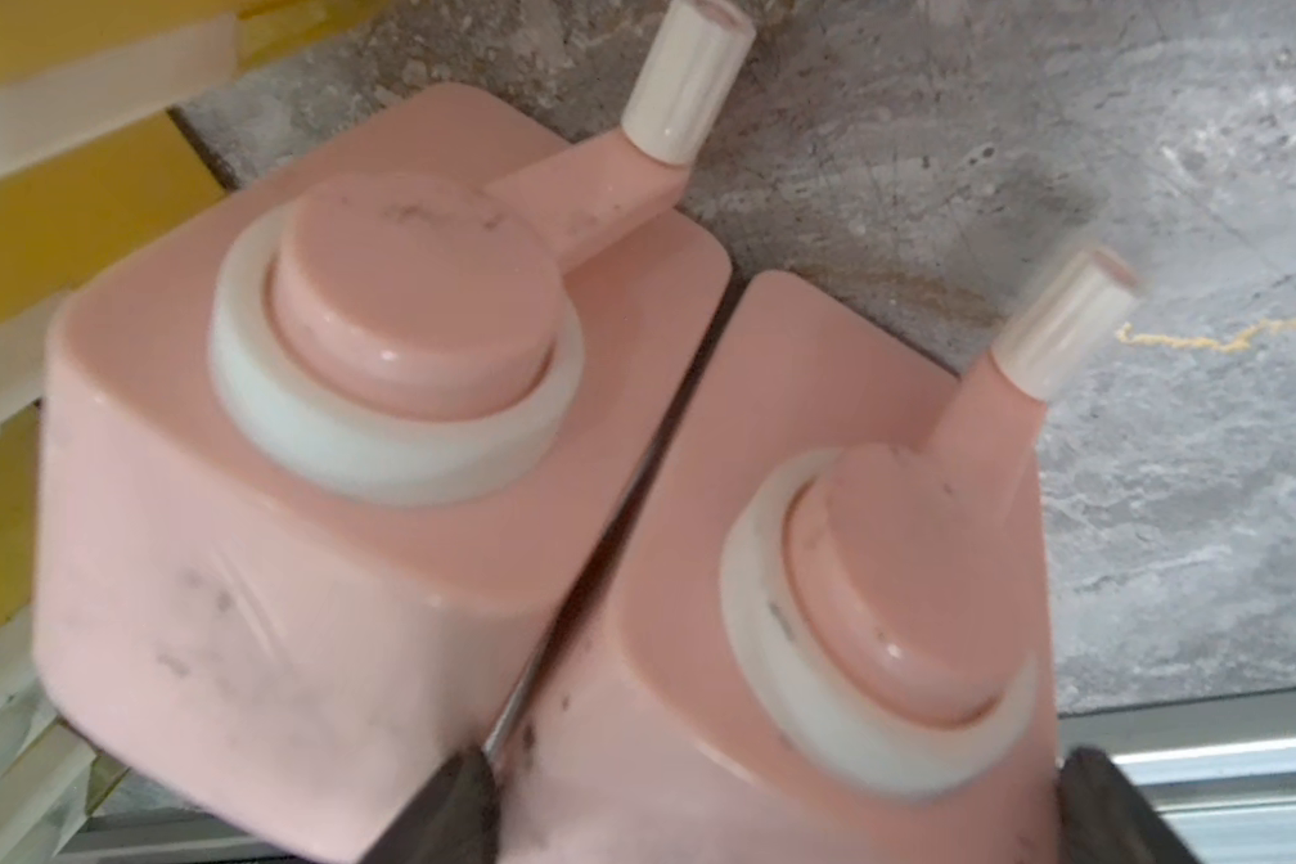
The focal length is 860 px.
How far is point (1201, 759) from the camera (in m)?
0.18
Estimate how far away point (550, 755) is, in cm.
8.7
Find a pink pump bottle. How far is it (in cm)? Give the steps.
Pixel: (360, 391)
Edges: (172, 233), (622, 496)
Size in pixels = sqrt((622 - 172)^2 + (496 - 233)^2) = 521 px
Physical size ≈ 5.2 cm
Distance = focal length * physical size / size in pixels = 860 * 5.2 / 521 = 8.6 cm
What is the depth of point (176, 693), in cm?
9.2
